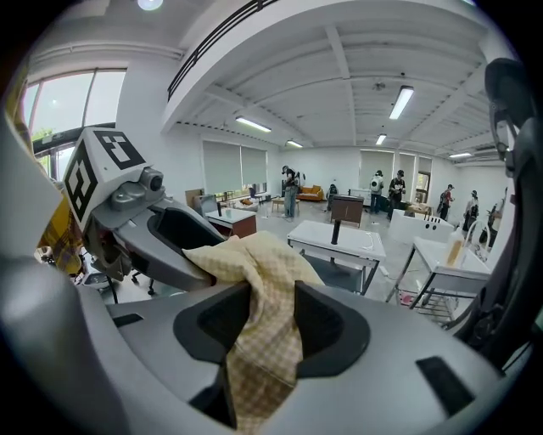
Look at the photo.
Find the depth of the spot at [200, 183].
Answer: 3.45 m
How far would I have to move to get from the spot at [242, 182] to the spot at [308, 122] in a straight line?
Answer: 3.09 m
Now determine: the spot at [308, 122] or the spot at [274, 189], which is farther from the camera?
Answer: The spot at [274, 189]
